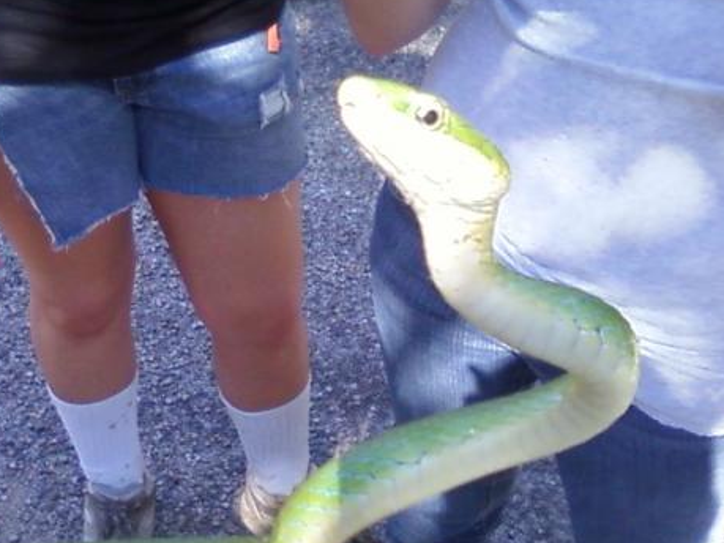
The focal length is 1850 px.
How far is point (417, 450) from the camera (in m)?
1.51
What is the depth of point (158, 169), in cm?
189.0
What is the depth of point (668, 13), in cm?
148.7
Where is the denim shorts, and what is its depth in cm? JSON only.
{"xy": [138, 130], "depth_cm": 188.1}
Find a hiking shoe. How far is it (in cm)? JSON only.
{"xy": [112, 529], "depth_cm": 222.1}
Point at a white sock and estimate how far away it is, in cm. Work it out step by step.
Pixel: (106, 441)
Opposite edges: (92, 403), (126, 498)
Size in the image = sqrt((126 - 92)^2 + (498 - 403)^2) = 101 px
Real size ≈ 11.7 cm
Distance = focal length * real size / size in the image = 1850 * 11.7 / 101 = 214.3 cm
